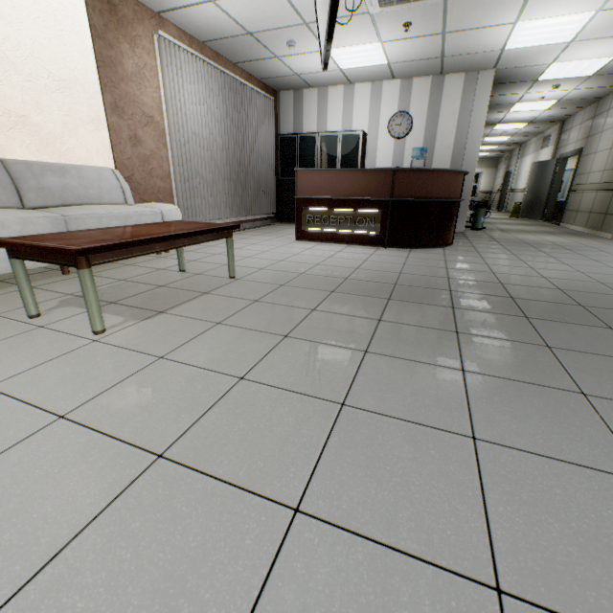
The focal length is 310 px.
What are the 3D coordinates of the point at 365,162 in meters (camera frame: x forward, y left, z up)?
(7.82, -1.50, 3.68)

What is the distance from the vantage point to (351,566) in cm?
74

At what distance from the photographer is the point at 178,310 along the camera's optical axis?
2.28 metres

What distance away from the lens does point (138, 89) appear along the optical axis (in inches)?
176

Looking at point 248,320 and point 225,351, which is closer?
point 225,351

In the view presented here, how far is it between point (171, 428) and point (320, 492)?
0.61 m

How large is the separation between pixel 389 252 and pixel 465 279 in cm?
158

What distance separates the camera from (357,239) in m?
5.14

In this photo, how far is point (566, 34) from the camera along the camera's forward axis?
16.2ft

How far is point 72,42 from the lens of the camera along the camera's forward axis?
3.62 m

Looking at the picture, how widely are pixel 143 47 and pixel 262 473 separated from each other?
596 centimetres

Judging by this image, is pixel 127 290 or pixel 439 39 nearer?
pixel 127 290

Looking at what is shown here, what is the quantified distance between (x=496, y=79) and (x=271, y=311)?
8.28 metres

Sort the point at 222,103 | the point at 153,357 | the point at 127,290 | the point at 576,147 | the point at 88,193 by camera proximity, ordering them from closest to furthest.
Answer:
the point at 153,357
the point at 127,290
the point at 88,193
the point at 222,103
the point at 576,147

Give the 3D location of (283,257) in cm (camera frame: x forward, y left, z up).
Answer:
(421, 31, 68)

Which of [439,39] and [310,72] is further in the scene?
[310,72]

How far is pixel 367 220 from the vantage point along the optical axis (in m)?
4.95

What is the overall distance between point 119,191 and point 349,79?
584 cm

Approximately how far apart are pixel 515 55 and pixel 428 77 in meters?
1.68

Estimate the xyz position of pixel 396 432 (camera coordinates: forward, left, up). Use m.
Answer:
(1.16, -0.34, -0.48)

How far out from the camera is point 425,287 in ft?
9.70

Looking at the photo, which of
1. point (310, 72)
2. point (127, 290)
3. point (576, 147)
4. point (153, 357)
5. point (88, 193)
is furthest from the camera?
point (576, 147)

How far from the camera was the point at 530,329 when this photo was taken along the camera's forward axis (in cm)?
208
